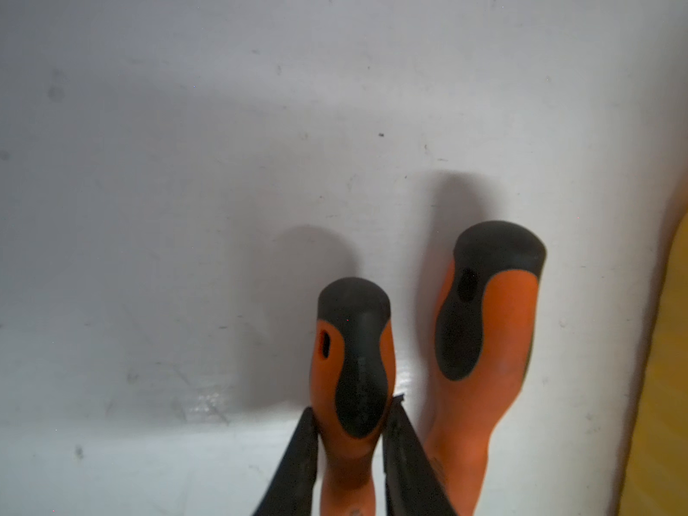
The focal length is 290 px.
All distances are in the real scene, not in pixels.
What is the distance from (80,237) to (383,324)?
0.300 feet

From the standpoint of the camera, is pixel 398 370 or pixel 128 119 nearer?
pixel 128 119

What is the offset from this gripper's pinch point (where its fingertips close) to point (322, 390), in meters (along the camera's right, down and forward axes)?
(-0.008, -0.015, -0.016)

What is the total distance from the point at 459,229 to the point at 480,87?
0.045m

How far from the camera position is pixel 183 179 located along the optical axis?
88 mm

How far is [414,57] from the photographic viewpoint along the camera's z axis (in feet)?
0.302

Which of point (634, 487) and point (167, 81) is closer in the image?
point (167, 81)

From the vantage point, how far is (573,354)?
0.394 feet

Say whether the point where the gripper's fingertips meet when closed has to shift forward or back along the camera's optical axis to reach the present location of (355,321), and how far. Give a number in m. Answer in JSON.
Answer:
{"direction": "back", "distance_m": 0.020}

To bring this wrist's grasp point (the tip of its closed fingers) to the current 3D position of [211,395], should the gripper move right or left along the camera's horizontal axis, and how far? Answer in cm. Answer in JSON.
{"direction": "left", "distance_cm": 4.7}

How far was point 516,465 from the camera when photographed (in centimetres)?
12.6

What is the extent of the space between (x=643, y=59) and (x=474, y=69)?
0.070 m

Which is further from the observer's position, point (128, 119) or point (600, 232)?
point (600, 232)

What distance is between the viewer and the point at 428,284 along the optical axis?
10.6 centimetres

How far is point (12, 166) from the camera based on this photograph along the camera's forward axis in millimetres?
81

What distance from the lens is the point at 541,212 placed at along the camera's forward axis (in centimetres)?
10.7

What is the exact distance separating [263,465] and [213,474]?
0.056 feet

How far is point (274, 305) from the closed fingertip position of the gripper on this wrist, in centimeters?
4.3

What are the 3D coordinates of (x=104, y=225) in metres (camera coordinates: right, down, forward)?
(-0.071, -0.009, 0.087)

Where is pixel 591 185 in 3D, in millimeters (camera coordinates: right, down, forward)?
(95, -26, 109)

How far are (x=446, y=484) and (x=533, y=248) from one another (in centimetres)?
8.0

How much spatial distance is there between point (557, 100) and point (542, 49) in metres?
0.017

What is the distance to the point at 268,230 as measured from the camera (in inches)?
3.70

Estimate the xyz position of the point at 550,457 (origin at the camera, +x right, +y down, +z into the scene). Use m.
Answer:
(0.092, 0.083, 0.128)

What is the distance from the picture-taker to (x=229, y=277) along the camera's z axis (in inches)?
3.73
